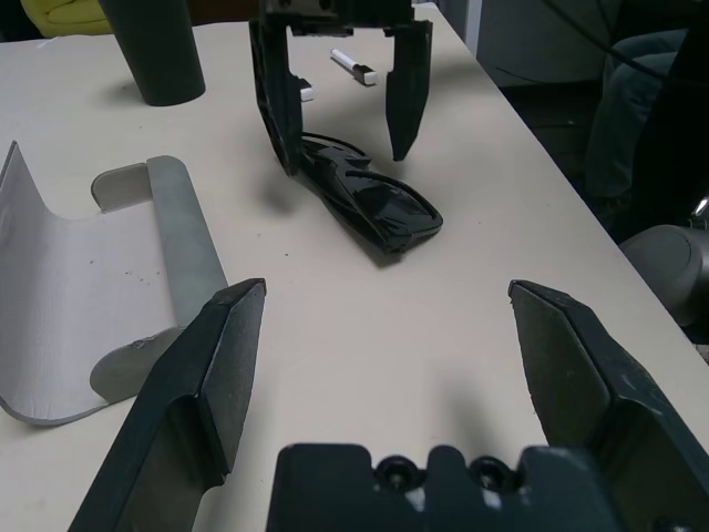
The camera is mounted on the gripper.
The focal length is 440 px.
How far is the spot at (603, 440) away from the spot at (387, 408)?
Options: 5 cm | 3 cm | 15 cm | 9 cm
9 cm
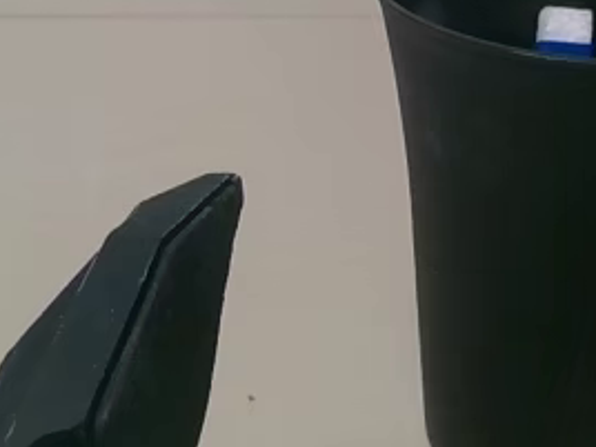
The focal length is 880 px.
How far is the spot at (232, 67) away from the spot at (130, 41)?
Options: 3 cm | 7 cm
7 cm
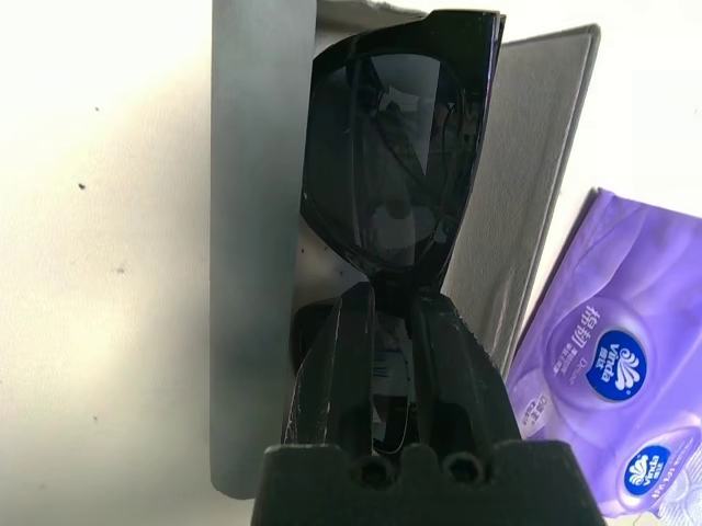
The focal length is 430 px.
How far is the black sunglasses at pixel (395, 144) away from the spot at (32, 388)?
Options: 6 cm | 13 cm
13 cm
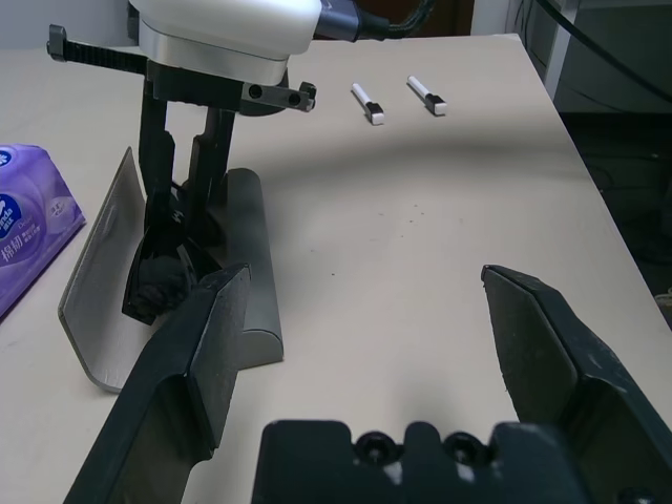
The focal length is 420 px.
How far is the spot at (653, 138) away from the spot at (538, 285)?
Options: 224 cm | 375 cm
224 cm
